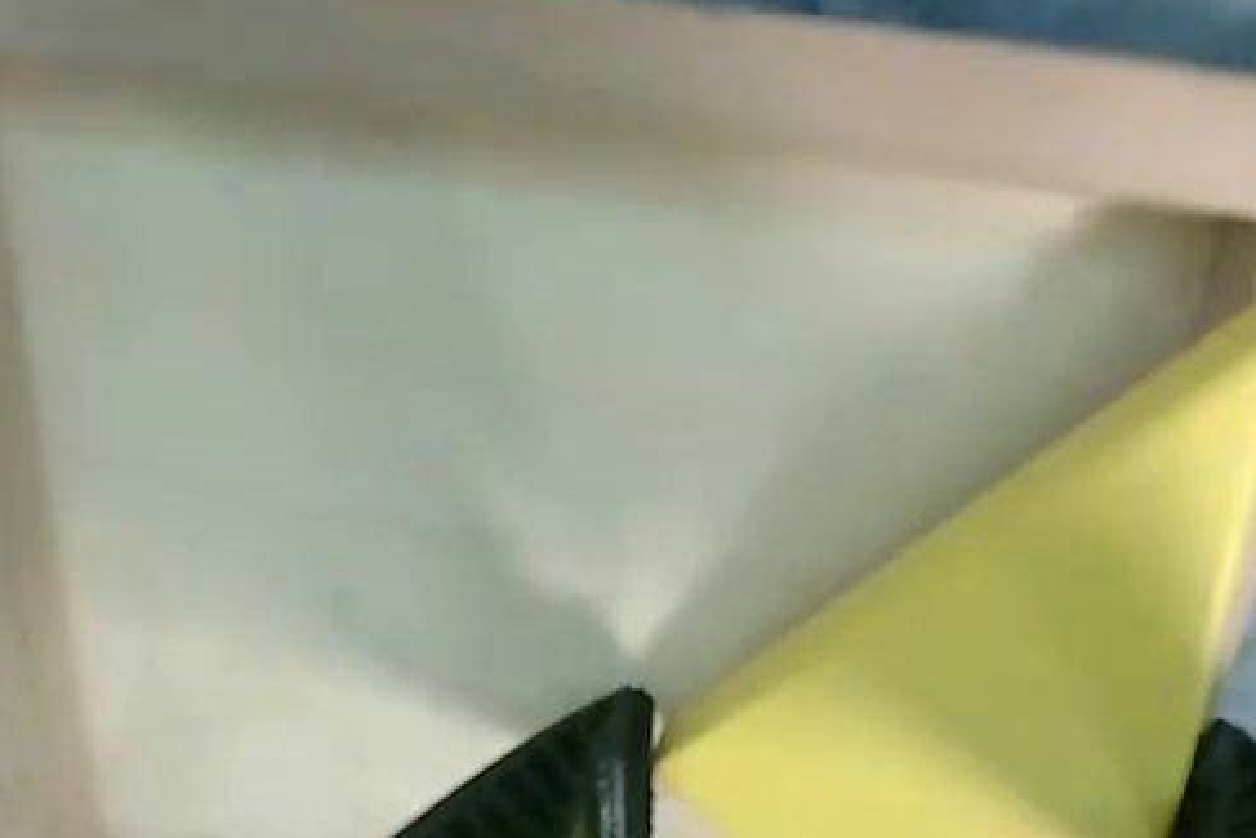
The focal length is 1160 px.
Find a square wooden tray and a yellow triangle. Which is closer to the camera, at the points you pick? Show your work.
Square wooden tray: at (648, 45), depth ≈ 8.3 cm
Yellow triangle: at (1007, 718), depth ≈ 10.4 cm
Compare the depths: 8.3 < 10.4
Closer to the camera: square wooden tray
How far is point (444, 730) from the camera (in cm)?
11.9
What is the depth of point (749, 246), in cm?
9.6
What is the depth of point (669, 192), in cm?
9.4
